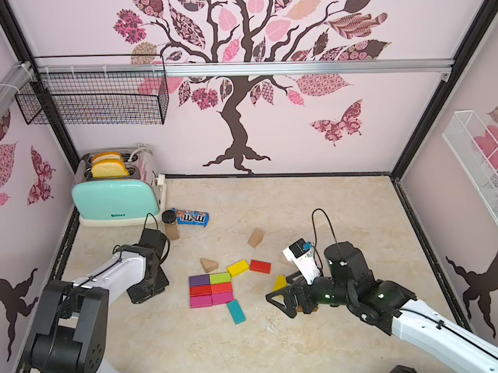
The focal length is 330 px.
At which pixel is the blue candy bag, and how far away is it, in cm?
(187, 217), 110.0 cm
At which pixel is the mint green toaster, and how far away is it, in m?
(115, 185), 0.970 m
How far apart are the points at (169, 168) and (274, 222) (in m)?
0.458
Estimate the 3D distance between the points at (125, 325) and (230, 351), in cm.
28.9
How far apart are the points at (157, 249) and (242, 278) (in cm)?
30.0
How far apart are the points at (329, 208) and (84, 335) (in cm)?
90.3
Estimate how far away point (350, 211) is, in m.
1.129
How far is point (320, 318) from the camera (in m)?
0.892
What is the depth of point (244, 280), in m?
0.968
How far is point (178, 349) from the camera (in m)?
0.852
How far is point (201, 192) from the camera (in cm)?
119.0
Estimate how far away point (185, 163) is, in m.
1.253
